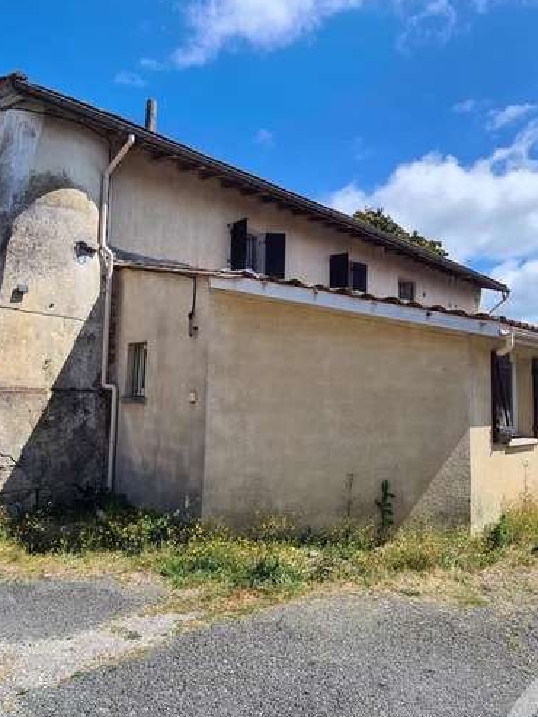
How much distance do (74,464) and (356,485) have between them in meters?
4.38

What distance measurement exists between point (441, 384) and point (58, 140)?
7.01 metres

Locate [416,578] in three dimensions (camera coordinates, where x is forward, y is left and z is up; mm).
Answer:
(5966, -1588, -2344)

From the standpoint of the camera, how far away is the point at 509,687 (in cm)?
384

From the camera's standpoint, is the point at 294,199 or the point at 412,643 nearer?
the point at 412,643

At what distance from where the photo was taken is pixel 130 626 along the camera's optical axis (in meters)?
4.85

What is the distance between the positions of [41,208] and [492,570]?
26.3 feet

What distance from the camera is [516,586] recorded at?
5.80 m

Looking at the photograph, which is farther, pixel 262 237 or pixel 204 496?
pixel 262 237

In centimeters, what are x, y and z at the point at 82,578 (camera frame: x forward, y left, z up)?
(604, 201, -235)

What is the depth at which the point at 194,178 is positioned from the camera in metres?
10.7

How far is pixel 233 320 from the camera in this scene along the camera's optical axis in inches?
278

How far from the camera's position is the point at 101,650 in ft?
14.5

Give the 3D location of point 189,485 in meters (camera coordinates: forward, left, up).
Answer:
(7.15, 1.01, -1.61)

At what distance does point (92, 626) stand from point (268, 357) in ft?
11.7

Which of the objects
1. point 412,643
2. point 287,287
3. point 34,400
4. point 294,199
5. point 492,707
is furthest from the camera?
point 294,199

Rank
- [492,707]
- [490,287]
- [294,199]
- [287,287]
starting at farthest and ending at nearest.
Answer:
[490,287], [294,199], [287,287], [492,707]

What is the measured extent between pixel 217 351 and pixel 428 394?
9.11ft

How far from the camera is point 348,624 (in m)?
4.84

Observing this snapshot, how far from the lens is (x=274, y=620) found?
4.89m

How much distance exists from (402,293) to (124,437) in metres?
10.0

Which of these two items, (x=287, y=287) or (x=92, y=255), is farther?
(x=92, y=255)

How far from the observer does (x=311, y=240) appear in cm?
1311
